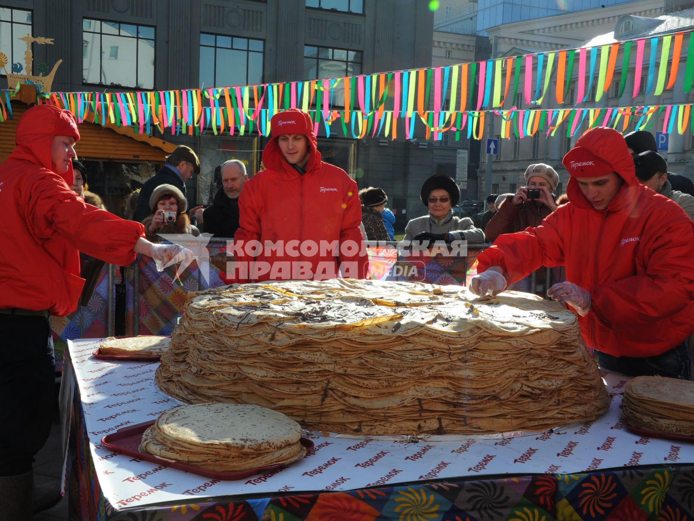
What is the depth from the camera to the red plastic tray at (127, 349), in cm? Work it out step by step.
Edge pixels: (98, 347), (168, 347)
Physical size parallel to the image plane: about 31.8 cm
Size in pixels = 168 - 98 = 70 px
Focal length: about 650 px
Depth = focal length * physical size / size in pixels = 650 * 31.8 / 70 = 295.3 cm
